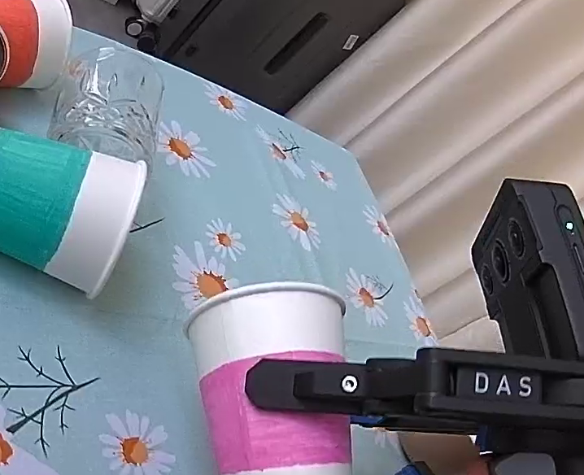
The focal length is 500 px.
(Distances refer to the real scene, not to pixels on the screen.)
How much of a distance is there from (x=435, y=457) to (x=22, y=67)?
16.32 inches

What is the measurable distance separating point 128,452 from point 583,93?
1.078m

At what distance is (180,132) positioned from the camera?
1.402 ft

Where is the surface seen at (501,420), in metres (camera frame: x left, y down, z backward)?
(-0.069, 0.054, -0.143)

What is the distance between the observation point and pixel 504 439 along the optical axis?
0.573 ft

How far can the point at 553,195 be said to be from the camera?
0.193m

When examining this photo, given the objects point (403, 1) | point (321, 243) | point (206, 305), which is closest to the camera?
point (206, 305)

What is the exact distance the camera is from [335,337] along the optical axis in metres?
0.211

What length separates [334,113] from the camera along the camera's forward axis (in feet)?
4.453

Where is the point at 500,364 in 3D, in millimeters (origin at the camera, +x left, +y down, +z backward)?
(-68, 37, -148)

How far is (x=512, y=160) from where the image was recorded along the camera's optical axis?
1018mm

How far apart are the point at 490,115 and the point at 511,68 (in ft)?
0.423

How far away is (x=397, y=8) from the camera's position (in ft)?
4.047

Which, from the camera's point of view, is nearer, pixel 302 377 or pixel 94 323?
pixel 302 377

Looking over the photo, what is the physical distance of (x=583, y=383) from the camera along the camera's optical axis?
14.7cm

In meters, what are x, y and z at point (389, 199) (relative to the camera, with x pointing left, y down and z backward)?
(-0.241, -0.097, -1.231)

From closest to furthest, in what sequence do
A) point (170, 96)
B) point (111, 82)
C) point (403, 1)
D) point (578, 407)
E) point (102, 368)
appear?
1. point (578, 407)
2. point (102, 368)
3. point (111, 82)
4. point (170, 96)
5. point (403, 1)

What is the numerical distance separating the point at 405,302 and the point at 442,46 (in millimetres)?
879

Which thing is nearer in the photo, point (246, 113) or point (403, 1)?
point (246, 113)

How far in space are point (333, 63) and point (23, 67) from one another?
1160 millimetres

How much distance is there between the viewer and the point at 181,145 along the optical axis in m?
0.417

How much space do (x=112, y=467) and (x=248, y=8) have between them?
1.149 metres

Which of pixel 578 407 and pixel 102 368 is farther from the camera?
pixel 102 368
